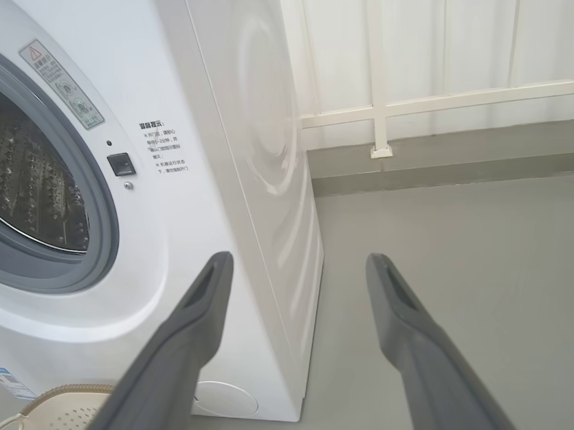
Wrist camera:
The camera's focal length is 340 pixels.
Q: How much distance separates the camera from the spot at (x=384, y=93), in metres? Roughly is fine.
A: about 1.11 metres
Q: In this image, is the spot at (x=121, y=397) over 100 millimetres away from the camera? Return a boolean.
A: false
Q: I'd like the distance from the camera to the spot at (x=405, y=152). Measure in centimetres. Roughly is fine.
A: about 123 centimetres
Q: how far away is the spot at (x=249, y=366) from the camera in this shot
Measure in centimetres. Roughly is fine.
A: about 45 centimetres
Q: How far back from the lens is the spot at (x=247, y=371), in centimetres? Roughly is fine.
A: about 46 centimetres
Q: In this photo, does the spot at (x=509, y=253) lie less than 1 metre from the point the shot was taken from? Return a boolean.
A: true
